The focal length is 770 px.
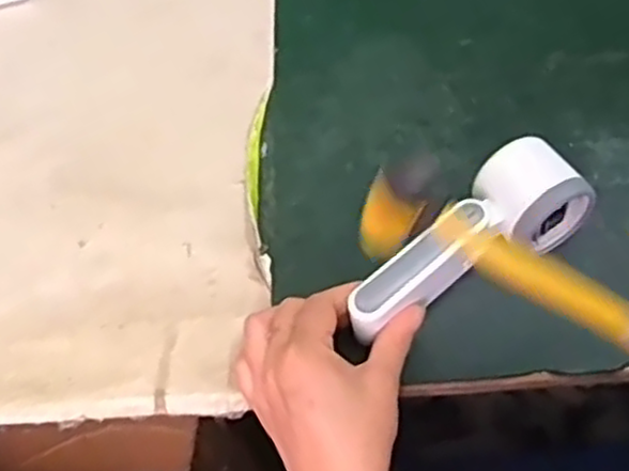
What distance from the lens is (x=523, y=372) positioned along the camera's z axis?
0.447m

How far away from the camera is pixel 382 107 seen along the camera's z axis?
0.558 meters

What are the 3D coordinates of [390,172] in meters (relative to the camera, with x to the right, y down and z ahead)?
(0.053, -0.044, 0.525)

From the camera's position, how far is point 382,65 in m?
0.581

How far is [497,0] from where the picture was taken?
2.025 feet

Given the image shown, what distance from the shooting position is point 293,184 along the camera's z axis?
523 mm

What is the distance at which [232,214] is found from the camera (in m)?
0.509

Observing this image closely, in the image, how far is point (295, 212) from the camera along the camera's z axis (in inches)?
20.22

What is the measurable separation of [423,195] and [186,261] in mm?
162

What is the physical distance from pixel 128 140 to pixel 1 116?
0.340 ft

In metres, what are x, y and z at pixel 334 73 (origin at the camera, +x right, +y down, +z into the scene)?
(0.016, -0.124, 0.579)

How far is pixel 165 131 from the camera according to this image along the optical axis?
547mm

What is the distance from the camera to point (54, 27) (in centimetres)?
62.2

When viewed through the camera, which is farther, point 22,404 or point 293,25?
point 293,25

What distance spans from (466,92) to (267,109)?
0.491 ft

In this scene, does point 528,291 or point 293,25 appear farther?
point 293,25

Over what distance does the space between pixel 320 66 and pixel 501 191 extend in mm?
192

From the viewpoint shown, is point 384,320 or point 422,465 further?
point 422,465

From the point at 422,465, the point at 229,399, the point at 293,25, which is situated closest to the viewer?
the point at 229,399

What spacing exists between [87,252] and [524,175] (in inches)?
11.09

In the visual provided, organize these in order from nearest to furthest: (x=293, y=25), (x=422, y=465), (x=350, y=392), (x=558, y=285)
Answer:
(x=558, y=285)
(x=350, y=392)
(x=293, y=25)
(x=422, y=465)

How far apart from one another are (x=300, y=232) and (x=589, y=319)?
0.213 m

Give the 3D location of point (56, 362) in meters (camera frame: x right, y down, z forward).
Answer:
(-0.151, 0.074, 0.467)
